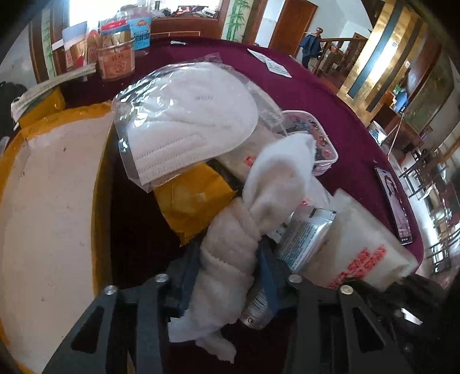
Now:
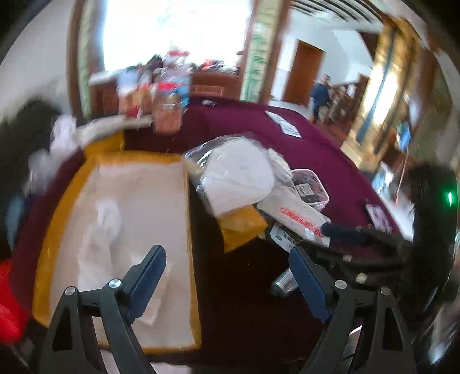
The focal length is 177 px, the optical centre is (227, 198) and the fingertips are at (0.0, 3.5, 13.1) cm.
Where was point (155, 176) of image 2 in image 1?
[80, 136]
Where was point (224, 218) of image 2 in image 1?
[160, 190]
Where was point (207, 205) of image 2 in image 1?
[132, 170]
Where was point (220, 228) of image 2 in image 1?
[160, 209]
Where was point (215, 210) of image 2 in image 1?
[142, 176]
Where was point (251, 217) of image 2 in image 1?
[203, 184]
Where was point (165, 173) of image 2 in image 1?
[93, 131]
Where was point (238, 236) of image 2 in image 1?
[189, 221]
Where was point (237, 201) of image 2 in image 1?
[183, 155]
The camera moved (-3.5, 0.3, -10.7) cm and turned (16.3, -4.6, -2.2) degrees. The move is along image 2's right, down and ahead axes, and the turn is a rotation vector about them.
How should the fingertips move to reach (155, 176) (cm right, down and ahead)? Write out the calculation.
Match in image 1: (80, 136)
Lens distortion: too large to triangulate
Depth by eye ≈ 27.8 cm
Right of the camera ≈ -11.9 cm
Down from the camera ≈ -3.6 cm
Offset = (right, down, depth) - fingertips = (-11.9, -3.6, 27.8) - (0.0, 3.5, 13.1) = (-11.9, -7.1, 14.7) cm
Between the fingers? no
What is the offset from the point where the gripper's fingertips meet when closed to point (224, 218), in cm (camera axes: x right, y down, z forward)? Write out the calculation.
Match in image 1: (160, 190)
Lens distortion: small
Without the rotation = (160, 190) rotated by (-16.3, 4.6, 2.2) degrees = (174, 238)
Shift in x = 174 - 224 = -50 px
Pixels from centre = 174 - 227 = -53 px
Depth = (focal length · move right - pixels from centre · move ahead) / shift = (177 · (-3.5) - (-53) · (-10.7)) / (-50) = (-619.5 - 567.1) / (-50) = -1186.6 / (-50) = 23.7 cm
Right of the camera = (x - centre x) · depth / focal length = (224 - 227) · 23.7 / 177 = -0.4 cm
Down from the camera = (y - centre y) · depth / focal length = (218 - 198) · 23.7 / 177 = 2.7 cm
Offset = (right, down, depth) - fingertips = (-0.4, 2.7, 23.7) - (0.0, 3.5, 13.1) = (-0.4, -0.8, 10.6) cm
Between the fingers? no
